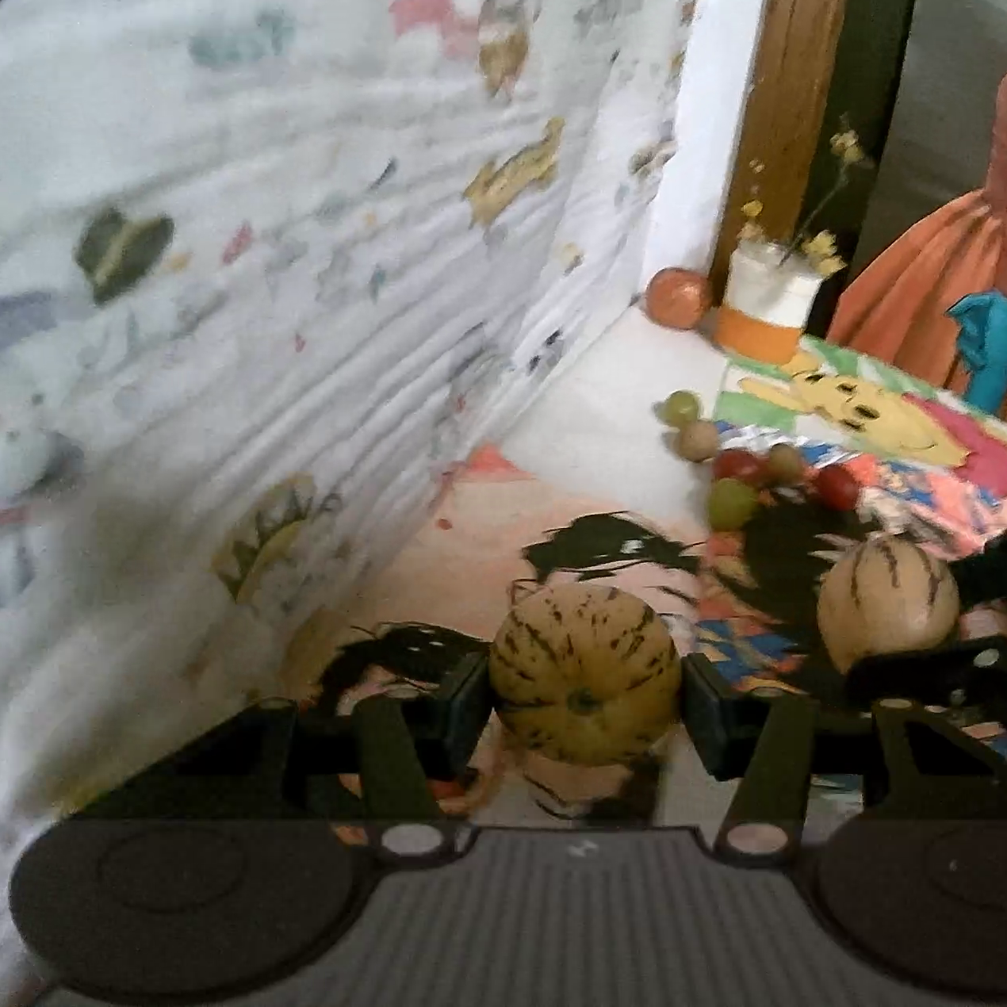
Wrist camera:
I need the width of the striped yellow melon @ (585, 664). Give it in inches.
1.9 inches
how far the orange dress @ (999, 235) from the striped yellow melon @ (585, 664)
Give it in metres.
Looks like 0.840 metres.
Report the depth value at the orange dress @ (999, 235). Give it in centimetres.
Close to 58.2 centimetres.
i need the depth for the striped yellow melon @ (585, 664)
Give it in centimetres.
Somewhere near 13.5 centimetres.
